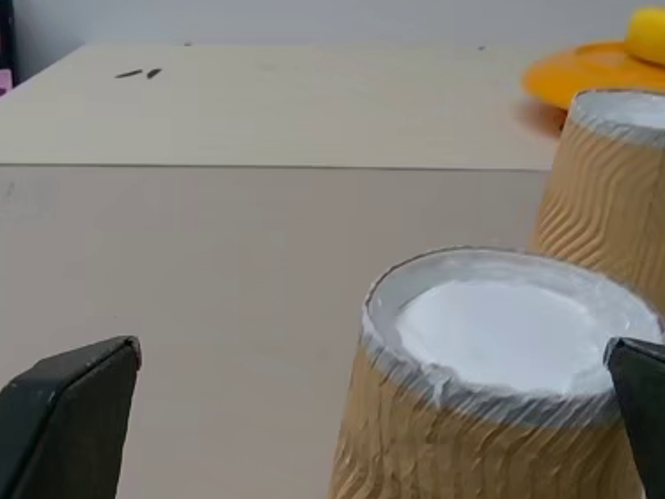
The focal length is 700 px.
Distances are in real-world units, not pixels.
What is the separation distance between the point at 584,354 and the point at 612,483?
22 mm

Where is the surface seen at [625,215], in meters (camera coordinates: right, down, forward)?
(0.097, -0.011, 0.235)

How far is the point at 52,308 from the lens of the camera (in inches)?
11.11

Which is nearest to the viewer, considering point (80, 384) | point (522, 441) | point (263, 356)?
point (80, 384)

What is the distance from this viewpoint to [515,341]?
0.119 metres

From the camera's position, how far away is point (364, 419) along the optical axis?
0.121 m

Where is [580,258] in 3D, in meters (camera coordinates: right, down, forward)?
(0.087, 0.004, 0.247)

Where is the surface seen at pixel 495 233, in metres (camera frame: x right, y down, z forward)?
(0.081, -0.007, 0.353)

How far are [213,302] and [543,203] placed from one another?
0.135 metres

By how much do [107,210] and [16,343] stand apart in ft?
0.423

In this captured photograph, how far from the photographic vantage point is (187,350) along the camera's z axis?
0.833 feet

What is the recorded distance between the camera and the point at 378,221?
1.196 feet

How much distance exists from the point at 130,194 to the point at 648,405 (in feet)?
1.130

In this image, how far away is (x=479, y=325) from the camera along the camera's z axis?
0.124 meters

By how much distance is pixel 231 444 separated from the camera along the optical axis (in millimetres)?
206

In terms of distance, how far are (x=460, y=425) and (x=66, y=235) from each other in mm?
285

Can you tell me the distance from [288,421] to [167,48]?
63.8 cm

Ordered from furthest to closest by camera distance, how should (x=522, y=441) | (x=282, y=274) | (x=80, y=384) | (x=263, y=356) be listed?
(x=282, y=274) → (x=263, y=356) → (x=522, y=441) → (x=80, y=384)

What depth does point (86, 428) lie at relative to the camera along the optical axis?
3.09 inches

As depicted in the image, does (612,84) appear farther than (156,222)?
Yes

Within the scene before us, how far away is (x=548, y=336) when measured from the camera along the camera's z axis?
4.76 inches

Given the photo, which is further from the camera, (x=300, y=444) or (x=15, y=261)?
(x=15, y=261)

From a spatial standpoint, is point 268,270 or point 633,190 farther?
point 268,270
